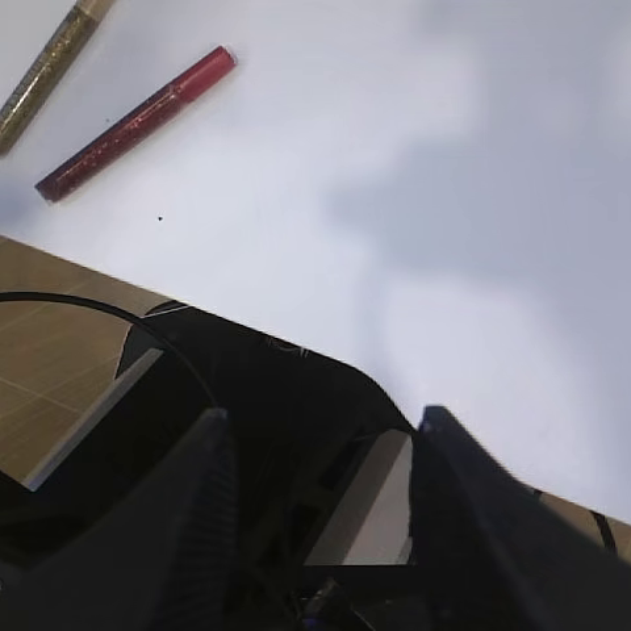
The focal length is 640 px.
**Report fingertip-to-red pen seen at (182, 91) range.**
26.4 cm

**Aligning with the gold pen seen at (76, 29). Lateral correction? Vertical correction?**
12.6 cm to the left; 5.7 cm up

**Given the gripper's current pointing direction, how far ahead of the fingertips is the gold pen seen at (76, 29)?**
28.3 cm

